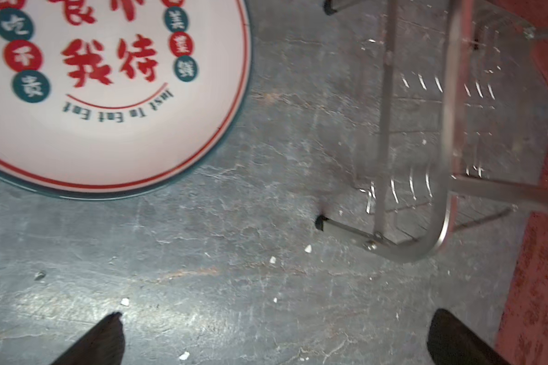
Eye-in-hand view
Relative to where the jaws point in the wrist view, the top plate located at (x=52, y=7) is 0.077 m up.
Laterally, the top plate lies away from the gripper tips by 0.138 m left.
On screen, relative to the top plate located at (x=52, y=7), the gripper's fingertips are lower.
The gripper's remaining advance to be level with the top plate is 0.145 m.
